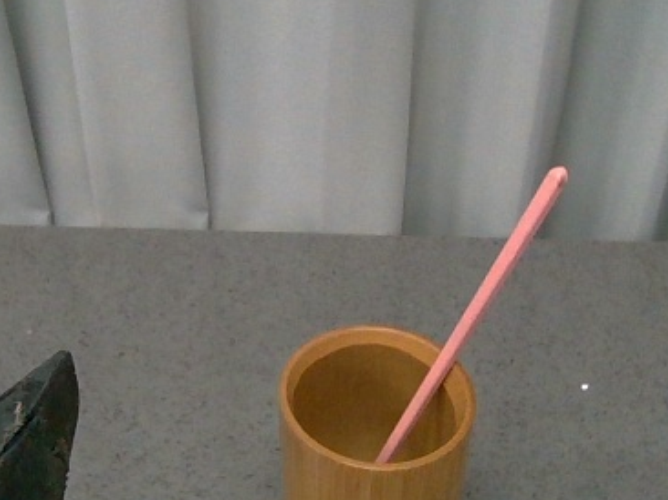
Find the depth of the holder seen at (373, 489). Round it.
Approximately 0.29 m.
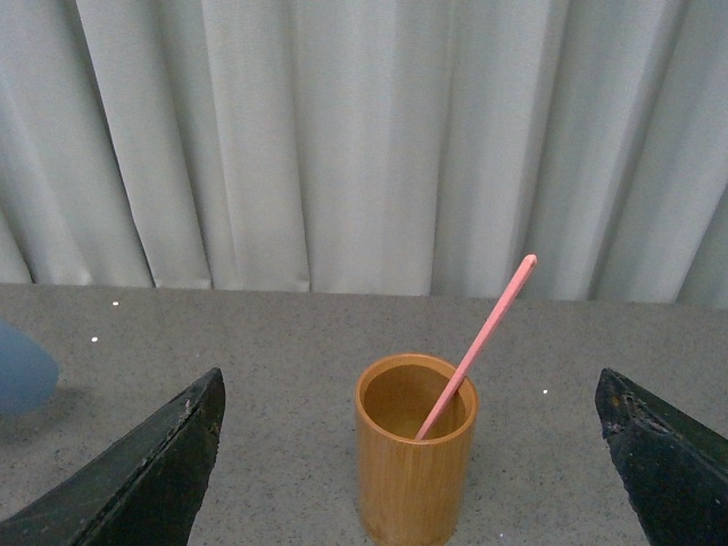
Find the depth of the holder seen at (415, 489). Round it.
Approximately 0.29 m.
